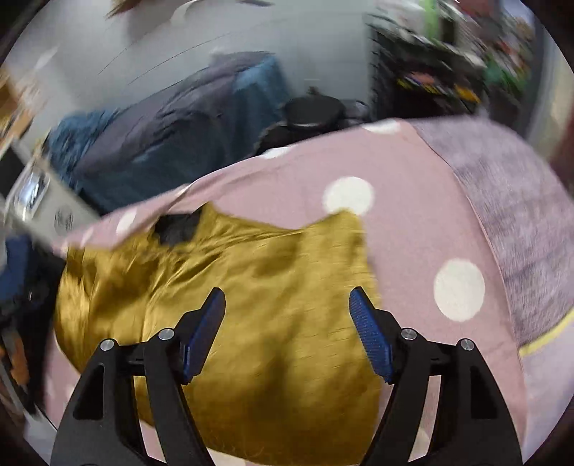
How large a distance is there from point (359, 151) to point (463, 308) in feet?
0.94

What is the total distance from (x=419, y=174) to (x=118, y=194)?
160.8cm

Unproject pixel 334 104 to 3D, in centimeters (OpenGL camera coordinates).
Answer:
(23.9, 62.6, -93.7)

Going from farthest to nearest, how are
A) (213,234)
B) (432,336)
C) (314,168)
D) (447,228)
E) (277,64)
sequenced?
(277,64)
(314,168)
(213,234)
(447,228)
(432,336)

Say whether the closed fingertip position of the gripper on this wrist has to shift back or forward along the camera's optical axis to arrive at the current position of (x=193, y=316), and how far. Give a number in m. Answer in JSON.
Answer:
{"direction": "back", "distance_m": 0.043}

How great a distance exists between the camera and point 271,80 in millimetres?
824

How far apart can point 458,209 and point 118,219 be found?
2.290 ft

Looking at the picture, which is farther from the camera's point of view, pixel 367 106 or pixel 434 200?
pixel 367 106

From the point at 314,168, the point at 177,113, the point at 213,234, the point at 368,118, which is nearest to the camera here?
the point at 213,234

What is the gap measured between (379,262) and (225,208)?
25.5 cm

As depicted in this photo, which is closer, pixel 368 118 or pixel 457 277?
pixel 457 277

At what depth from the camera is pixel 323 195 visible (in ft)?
1.03

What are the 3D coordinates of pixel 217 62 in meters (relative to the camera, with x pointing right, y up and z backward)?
(-0.339, 0.840, -0.820)

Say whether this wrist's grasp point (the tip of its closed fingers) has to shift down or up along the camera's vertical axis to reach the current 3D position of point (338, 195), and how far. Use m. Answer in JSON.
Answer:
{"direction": "up", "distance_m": 0.088}

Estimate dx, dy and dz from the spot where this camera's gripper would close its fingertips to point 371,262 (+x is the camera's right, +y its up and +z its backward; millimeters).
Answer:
(100, 0, -116)

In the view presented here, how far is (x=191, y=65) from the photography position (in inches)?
42.49

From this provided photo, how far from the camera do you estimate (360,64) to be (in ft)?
3.01

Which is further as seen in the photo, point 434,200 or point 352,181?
point 352,181

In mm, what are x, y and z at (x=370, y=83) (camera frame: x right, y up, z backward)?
(495, 864, -1005)

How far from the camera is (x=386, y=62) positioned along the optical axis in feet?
1.83

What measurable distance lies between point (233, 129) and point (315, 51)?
2.366 ft

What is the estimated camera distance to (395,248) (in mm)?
243

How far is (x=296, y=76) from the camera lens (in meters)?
1.10

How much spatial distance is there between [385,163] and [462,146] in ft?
0.48

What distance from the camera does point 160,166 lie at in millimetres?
924

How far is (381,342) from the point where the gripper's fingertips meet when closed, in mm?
68

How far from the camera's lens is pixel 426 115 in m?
0.57
